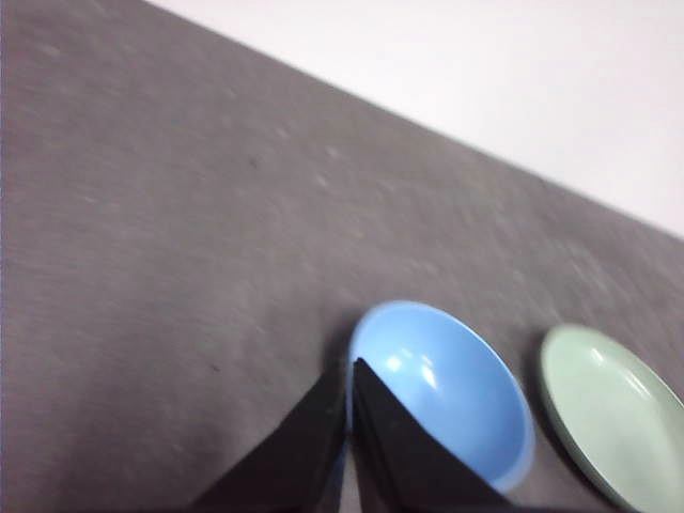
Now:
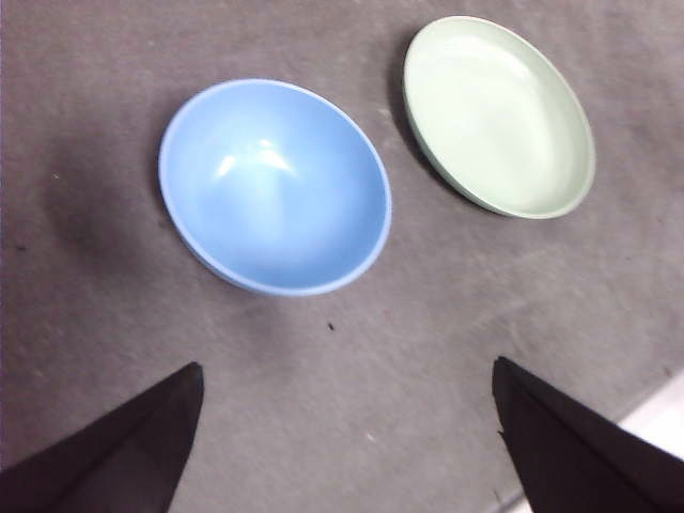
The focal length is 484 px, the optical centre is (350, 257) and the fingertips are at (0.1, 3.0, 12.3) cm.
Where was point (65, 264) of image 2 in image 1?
[241, 394]
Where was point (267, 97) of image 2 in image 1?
[442, 327]
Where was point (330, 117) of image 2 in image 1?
[491, 362]
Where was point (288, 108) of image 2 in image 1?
[455, 342]
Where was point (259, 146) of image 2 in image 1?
[421, 361]
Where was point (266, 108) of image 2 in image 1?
[438, 335]
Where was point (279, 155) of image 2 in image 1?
[434, 375]
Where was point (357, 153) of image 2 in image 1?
[507, 398]
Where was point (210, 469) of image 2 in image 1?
out of view
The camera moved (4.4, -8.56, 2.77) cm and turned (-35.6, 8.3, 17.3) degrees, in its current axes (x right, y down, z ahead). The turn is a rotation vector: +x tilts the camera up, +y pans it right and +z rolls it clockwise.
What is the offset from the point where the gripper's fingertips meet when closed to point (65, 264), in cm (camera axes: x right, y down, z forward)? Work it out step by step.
In image 1: (241, 394)
Lens distortion: small
Without the rotation = (241, 394) rotated by (35.6, -8.3, -17.3) degrees = (164, 127)
Disparity in y = 127 - 264 = -137 px
Pixels from centre = 127 - 257 = -130 px
Depth = (focal length · move down - pixels from centre · move ahead) / disparity = (484 · (-8.56) - (-130) · 2.77) / (-137) = (-4143.04 - (-360.1)) / (-137) = -3782.94 / (-137) = 27.6 cm
Right of the camera ≈ -16.1 cm
Down from the camera ≈ 0.4 cm
Offset = (right, down, depth) - fingertips = (-16.1, 0.4, 27.6) - (0.1, 3.0, 12.3) = (-16.2, -2.6, 15.3) cm
Is that point where the fingertips would close? no
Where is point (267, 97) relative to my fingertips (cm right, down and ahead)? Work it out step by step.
In image 1: (442, 327)
Lens distortion: small
Without the rotation = (442, 327) rotated by (35.6, -8.3, -17.3) degrees = (345, -12)
Disparity in y = -12 - 97 = -109 px
Pixels from centre = -12 - 257 = -269 px
Depth = (focal length · move down - pixels from centre · move ahead) / disparity = (484 · (-8.56) - (-269) · 2.77) / (-109) = (-4143.04 - (-745.13)) / (-109) = -3397.91 / (-109) = 31.2 cm
Right of the camera = (x - centre x) · depth / focal length = (267 - 350) · 31.2 / 484 = -5.4 cm
Down from the camera = (y - centre y) · depth / focal length = (97 - 257) · 31.2 / 484 = -10.3 cm
Offset = (right, down, depth) - fingertips = (-5.4, -10.3, 31.2) - (0.1, 3.0, 12.3) = (-5.5, -13.3, 18.9) cm
Is that point where the fingertips would close? no
